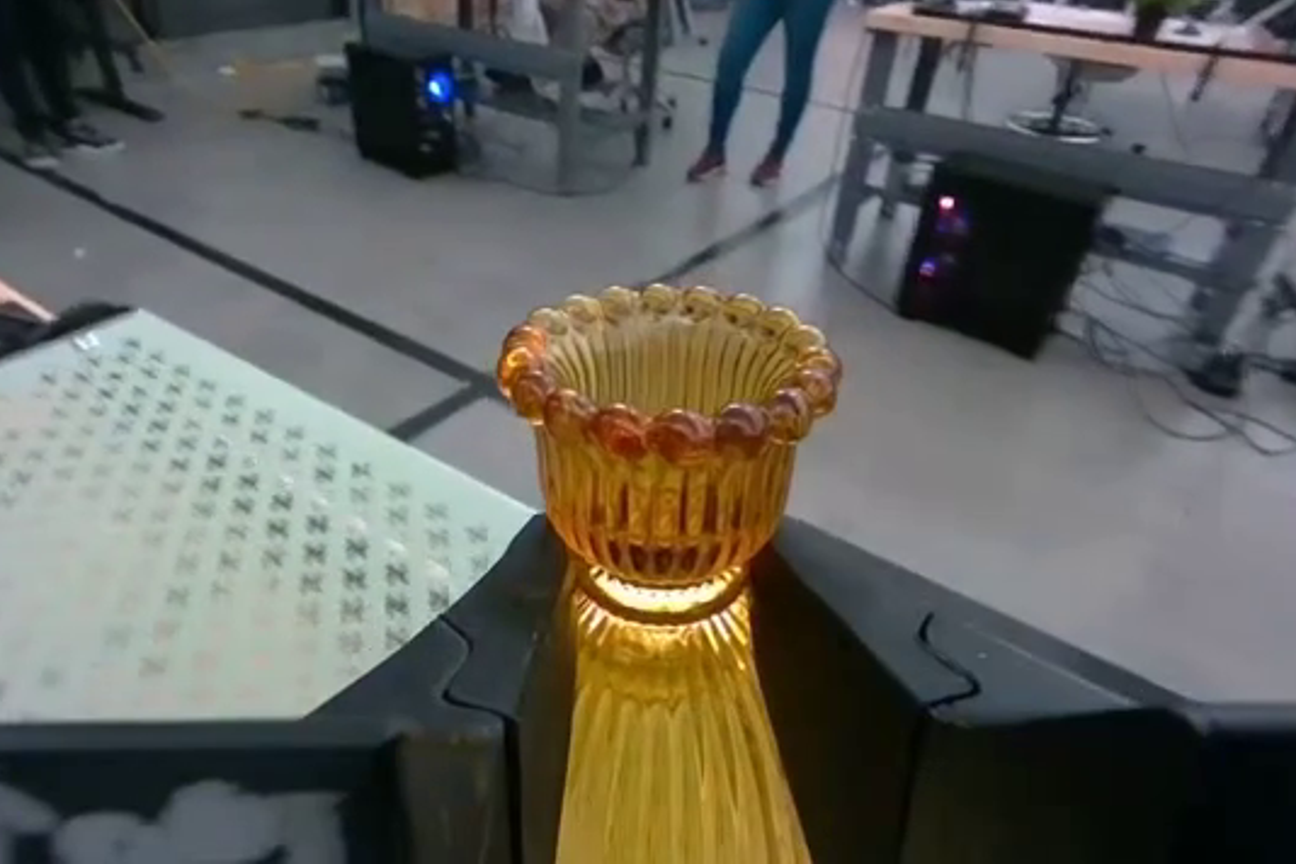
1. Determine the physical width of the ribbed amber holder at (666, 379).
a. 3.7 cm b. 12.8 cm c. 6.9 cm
a
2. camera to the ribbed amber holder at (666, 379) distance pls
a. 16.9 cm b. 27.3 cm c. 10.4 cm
c
